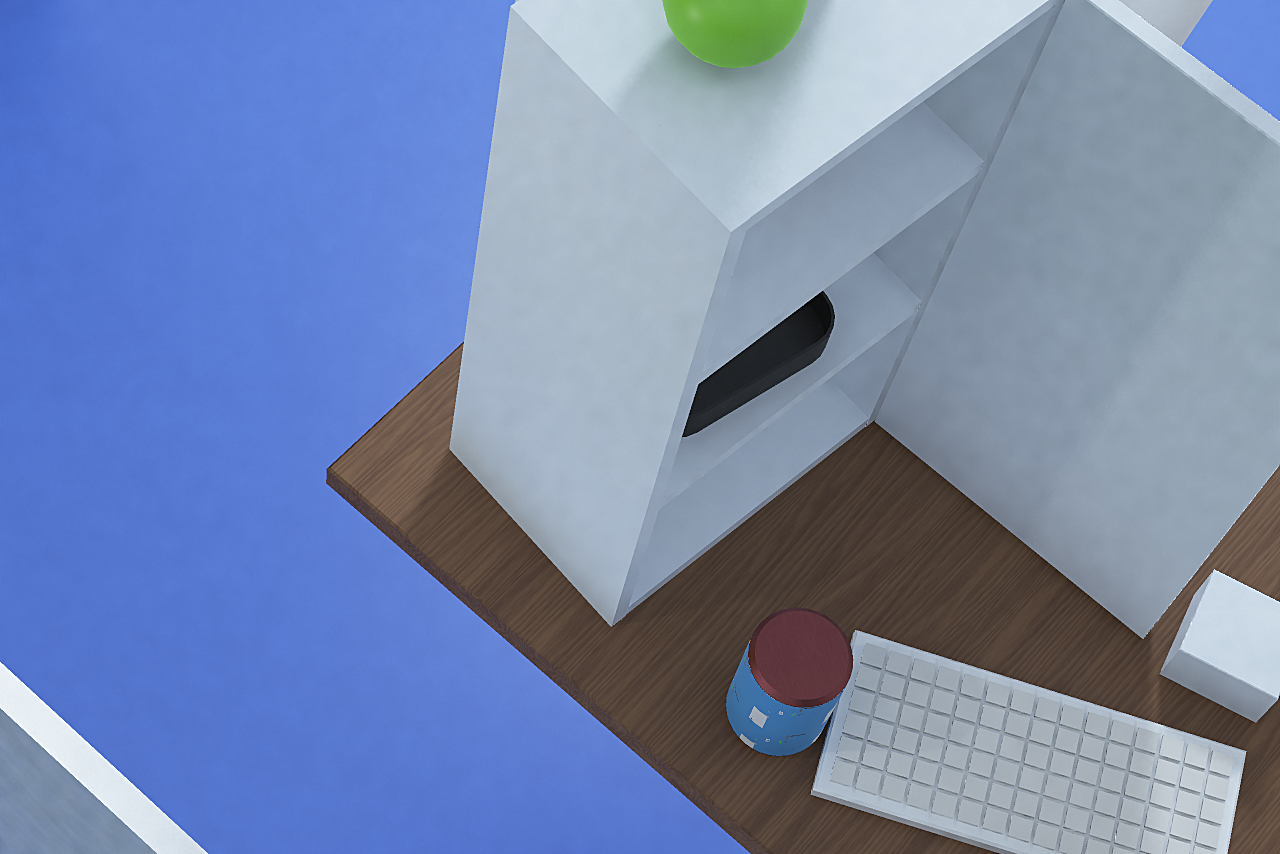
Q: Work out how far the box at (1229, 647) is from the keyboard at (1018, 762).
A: 0.18 metres
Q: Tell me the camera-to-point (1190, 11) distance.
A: 1.88 metres
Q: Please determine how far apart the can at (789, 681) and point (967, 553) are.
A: 0.25 metres
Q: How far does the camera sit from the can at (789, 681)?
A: 1.86 metres
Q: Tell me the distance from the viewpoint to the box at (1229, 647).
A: 1.98 metres
